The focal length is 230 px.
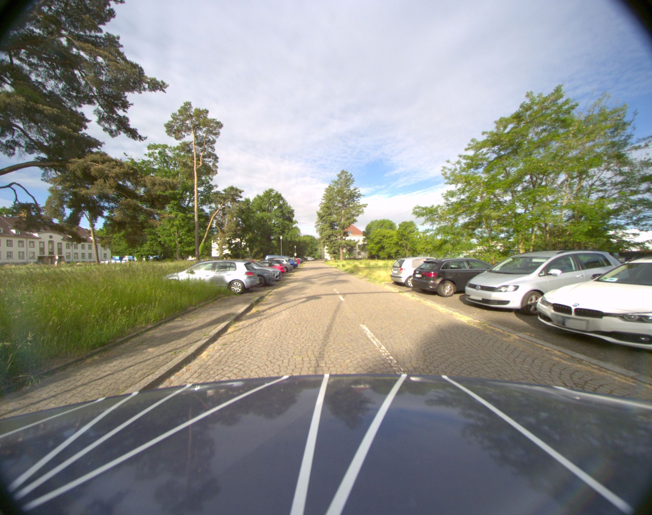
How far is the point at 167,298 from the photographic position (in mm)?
6482

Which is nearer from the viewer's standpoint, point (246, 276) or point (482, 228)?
point (246, 276)

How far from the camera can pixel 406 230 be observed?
62850 millimetres

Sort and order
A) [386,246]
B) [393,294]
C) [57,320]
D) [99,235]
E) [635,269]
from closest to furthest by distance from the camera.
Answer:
[57,320] < [635,269] < [393,294] < [99,235] < [386,246]

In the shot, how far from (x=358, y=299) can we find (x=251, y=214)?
65.0m

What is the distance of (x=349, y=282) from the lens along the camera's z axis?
1516 cm

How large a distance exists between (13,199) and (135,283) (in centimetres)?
984

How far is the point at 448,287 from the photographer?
8.43m

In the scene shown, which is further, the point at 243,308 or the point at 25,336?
the point at 243,308

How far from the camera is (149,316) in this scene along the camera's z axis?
16.7ft

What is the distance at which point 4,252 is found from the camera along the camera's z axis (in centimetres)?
7152

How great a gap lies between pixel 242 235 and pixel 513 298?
6463cm

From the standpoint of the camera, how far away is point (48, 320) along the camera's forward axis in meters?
3.78

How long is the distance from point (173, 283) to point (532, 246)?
1851 centimetres

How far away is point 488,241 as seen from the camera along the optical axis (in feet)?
40.8

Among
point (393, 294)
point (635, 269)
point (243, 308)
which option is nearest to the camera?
point (635, 269)

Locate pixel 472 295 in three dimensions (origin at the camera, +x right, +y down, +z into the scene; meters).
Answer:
(4.20, 1.01, 6.60)

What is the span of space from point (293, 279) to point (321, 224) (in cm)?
6329

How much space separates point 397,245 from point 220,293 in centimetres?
6233

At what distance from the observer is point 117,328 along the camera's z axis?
4419 millimetres

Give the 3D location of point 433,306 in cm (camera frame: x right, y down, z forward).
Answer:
(370, 162, 796)

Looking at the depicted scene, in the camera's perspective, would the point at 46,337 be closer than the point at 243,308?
Yes

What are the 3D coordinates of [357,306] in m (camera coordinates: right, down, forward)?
(1.01, 1.56, 7.72)
